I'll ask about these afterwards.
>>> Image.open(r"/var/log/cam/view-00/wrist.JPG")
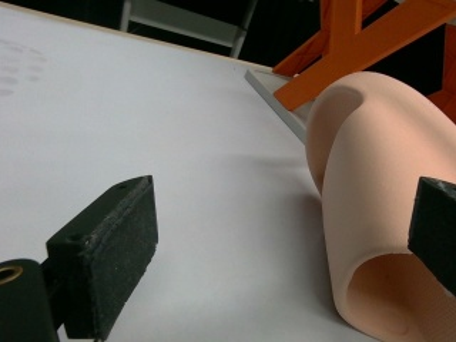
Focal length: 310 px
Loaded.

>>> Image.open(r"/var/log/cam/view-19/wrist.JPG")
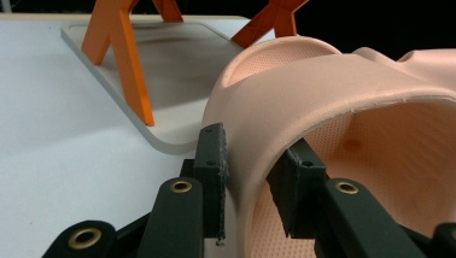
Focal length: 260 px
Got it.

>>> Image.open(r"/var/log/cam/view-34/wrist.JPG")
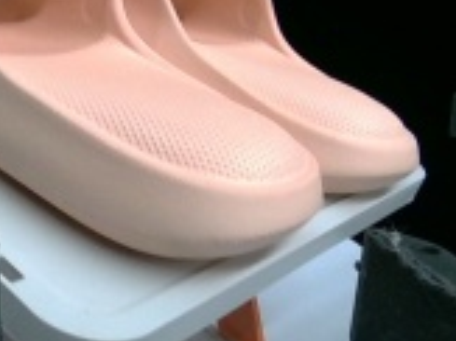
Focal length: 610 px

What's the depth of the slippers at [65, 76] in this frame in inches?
7.5 in
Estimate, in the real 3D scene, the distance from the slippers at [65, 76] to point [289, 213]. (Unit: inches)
3.2 in
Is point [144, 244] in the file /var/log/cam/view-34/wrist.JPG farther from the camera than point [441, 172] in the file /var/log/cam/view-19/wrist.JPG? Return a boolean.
true
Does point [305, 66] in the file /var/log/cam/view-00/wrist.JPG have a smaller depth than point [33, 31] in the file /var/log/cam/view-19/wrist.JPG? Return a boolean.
false
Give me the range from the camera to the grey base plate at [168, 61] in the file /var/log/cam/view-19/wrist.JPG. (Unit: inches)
12.8 in
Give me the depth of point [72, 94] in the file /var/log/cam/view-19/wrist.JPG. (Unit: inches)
9.5 in
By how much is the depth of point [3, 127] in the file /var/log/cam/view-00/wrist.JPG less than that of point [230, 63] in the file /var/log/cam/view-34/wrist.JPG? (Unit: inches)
3.1 in
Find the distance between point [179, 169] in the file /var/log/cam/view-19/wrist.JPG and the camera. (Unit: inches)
8.1 in
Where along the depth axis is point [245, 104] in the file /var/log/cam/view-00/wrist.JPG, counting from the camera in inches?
13.7 in
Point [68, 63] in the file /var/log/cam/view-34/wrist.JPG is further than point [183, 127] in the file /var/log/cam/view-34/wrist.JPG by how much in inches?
1.4 in
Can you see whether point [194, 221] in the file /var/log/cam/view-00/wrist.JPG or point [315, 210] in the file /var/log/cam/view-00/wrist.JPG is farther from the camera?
point [315, 210] in the file /var/log/cam/view-00/wrist.JPG
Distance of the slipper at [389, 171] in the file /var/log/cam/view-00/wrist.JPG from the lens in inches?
5.4 in
